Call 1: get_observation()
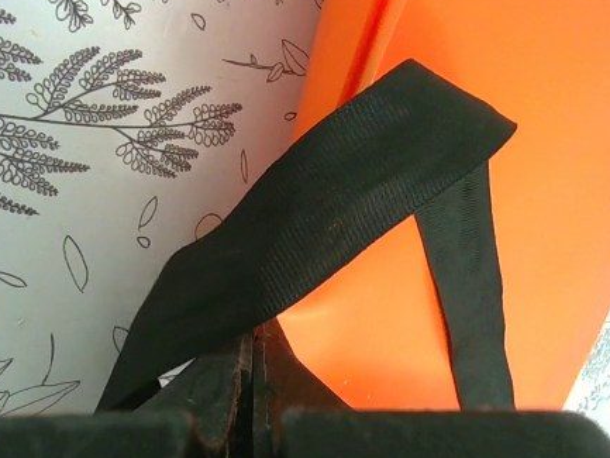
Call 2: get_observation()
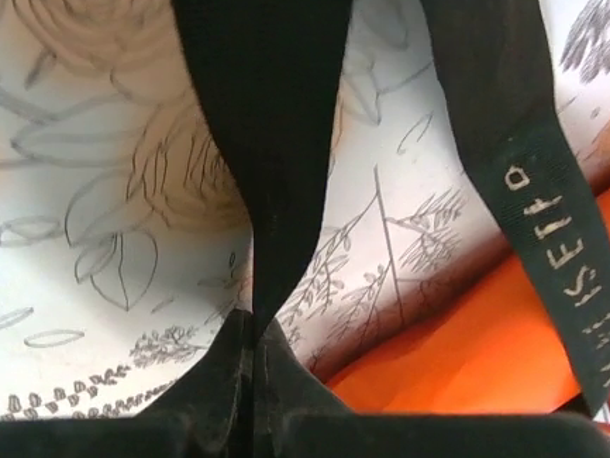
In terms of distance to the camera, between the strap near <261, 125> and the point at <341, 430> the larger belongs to the strap near <261, 125>.
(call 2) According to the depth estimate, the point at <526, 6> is 11.0cm from the camera.
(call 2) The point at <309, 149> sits 10.6cm from the camera.
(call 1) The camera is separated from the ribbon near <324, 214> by 11.2cm.
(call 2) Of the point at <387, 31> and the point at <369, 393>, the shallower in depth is the point at <387, 31>.
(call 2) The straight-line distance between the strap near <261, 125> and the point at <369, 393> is 12.6cm.
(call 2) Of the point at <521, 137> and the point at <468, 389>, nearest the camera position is the point at <521, 137>.
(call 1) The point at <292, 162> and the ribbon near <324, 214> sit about 1.4cm from each other.
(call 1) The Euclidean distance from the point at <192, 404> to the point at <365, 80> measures 9.7cm.
